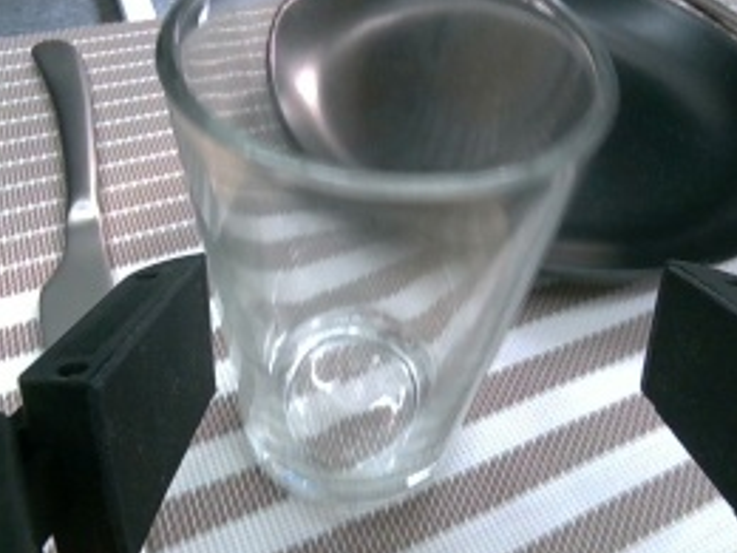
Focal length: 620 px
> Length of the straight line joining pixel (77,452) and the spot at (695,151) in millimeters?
249
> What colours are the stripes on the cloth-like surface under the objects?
Brown and white
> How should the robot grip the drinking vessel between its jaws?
Close the jaws gently on its sides, since it is glass and could crack or slip.
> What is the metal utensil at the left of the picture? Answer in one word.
Knife
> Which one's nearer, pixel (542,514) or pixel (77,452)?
pixel (77,452)
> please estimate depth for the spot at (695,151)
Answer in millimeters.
243
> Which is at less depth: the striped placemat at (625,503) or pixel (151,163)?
striped placemat at (625,503)
